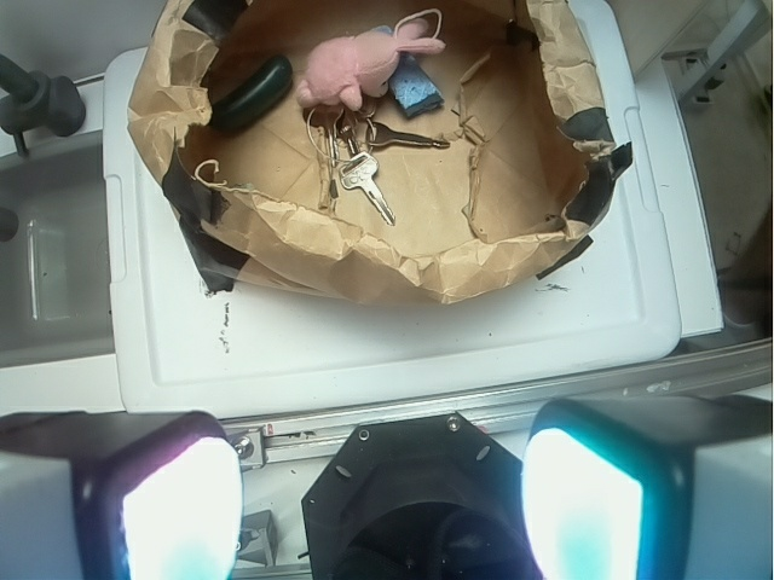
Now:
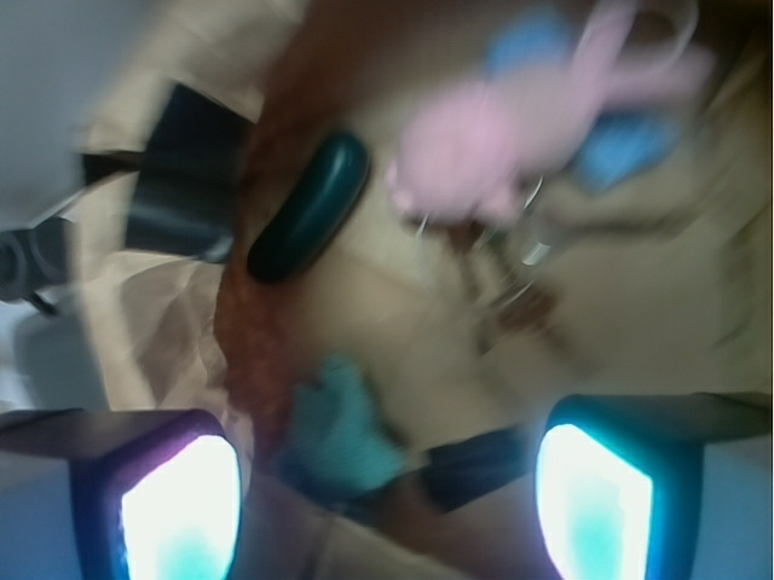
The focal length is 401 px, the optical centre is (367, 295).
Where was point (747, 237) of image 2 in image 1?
[481, 154]
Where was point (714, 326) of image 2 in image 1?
[461, 198]
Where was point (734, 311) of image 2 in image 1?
[473, 191]
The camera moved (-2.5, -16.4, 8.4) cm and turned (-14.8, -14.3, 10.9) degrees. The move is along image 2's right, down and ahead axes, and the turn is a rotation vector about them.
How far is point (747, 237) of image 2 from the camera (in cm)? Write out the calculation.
Same point in image 1: (481, 154)
Lens distortion: too large to triangulate
Estimated depth ≈ 13.5 cm
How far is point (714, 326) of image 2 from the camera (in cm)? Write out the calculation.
Same point in image 1: (461, 198)
Lens distortion: too large to triangulate
Estimated depth ≈ 14.4 cm
